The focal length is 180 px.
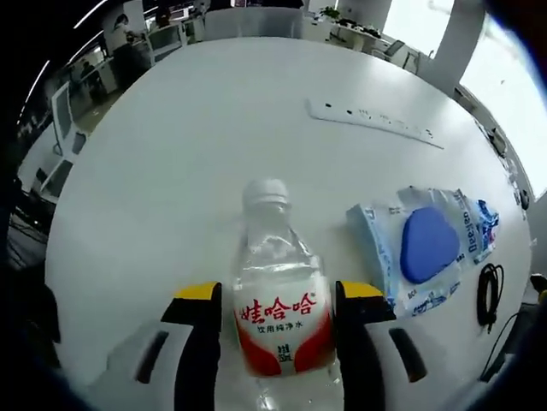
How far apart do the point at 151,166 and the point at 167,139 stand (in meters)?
0.042

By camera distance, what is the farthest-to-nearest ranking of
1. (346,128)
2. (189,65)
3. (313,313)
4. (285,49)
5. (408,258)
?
1. (285,49)
2. (189,65)
3. (346,128)
4. (408,258)
5. (313,313)

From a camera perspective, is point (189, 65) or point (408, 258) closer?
point (408, 258)

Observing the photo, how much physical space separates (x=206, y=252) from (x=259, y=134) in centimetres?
13.7

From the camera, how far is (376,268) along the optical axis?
0.374 feet

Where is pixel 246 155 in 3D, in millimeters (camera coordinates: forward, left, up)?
(178, 33, 49)

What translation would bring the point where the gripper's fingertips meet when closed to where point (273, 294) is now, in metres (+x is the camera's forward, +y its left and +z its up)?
(-0.052, 0.000, 0.011)

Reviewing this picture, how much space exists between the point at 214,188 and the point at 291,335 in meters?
0.134

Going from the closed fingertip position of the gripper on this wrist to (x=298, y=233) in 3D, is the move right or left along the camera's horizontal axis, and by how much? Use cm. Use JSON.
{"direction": "right", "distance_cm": 1.8}

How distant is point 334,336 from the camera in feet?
0.223

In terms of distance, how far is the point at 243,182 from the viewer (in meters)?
0.163

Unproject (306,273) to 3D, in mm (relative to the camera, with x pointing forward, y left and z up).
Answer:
(81, -13, -33)

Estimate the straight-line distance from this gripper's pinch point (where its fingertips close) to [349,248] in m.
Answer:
0.064

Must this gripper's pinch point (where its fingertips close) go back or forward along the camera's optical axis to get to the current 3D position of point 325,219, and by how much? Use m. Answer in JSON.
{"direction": "forward", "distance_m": 0.027}

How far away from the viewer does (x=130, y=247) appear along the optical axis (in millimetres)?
125

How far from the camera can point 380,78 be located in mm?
353

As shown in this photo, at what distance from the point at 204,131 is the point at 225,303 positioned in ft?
0.608

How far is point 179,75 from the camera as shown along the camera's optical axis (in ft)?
0.929

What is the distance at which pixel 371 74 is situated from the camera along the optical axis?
351mm

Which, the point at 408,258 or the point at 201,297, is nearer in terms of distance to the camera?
the point at 201,297

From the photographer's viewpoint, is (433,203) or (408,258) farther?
(433,203)

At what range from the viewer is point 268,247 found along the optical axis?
0.094 metres

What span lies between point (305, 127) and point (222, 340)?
0.232 m

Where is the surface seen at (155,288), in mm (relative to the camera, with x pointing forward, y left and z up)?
(112, 103, -71)

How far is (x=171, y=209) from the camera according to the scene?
146mm

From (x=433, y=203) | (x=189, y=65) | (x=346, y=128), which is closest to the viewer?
(x=433, y=203)

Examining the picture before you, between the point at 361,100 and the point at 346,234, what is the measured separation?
9.97 inches
